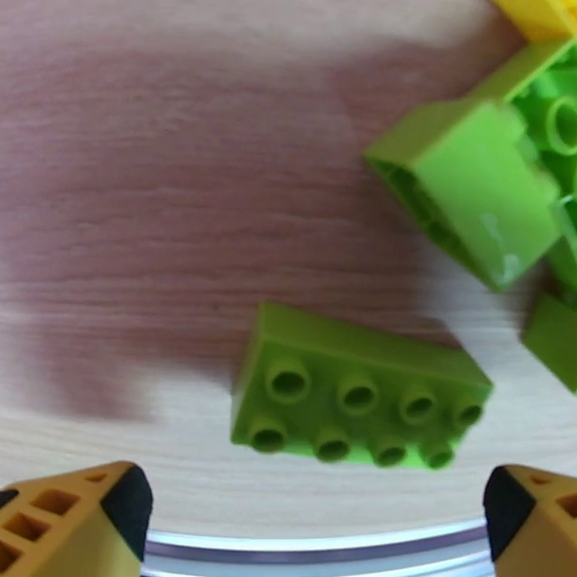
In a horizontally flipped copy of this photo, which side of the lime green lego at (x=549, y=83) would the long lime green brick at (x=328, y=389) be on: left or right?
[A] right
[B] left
A
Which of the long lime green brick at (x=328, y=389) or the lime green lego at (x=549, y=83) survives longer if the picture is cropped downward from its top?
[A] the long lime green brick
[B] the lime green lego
A
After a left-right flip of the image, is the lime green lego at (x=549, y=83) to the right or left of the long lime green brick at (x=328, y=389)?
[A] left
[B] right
A
